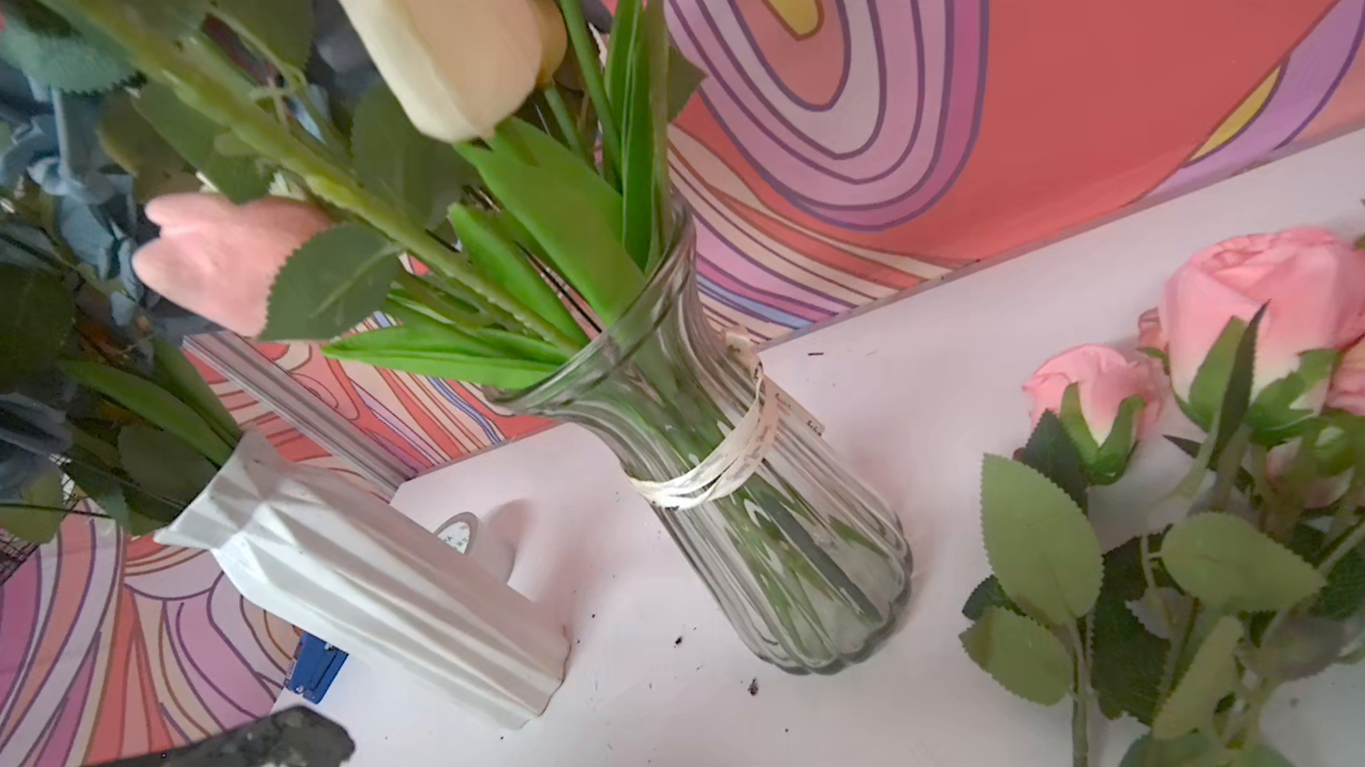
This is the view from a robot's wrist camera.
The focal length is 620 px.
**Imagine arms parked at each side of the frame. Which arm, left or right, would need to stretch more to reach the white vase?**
right

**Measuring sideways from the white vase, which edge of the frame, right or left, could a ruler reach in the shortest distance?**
left

